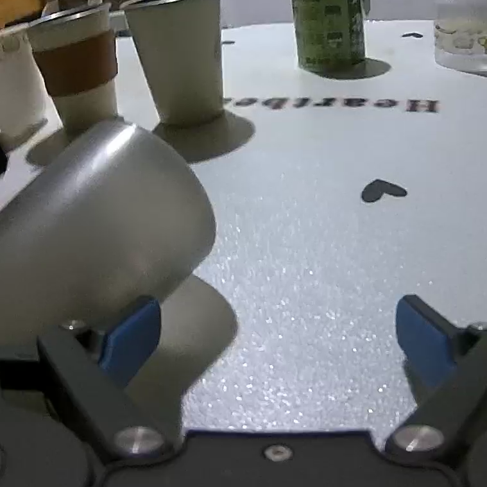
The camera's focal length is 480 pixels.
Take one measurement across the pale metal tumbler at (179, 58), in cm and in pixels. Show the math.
True size: about 6.4 cm
Opposite edges: (140, 61), (221, 56)
Apparent size = sqrt((221 - 140)^2 + (61 - 56)^2) = 81 px
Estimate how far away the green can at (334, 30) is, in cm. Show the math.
True size: about 6.9 cm
Opposite edges: (295, 32), (364, 29)
Apparent size = sqrt((364 - 295)^2 + (32 - 29)^2) = 69 px
Depth = focal length * true size / apparent size = 480 * 6.9 / 69 = 48.0 cm
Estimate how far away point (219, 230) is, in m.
0.24
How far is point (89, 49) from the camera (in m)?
0.37
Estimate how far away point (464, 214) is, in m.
0.23
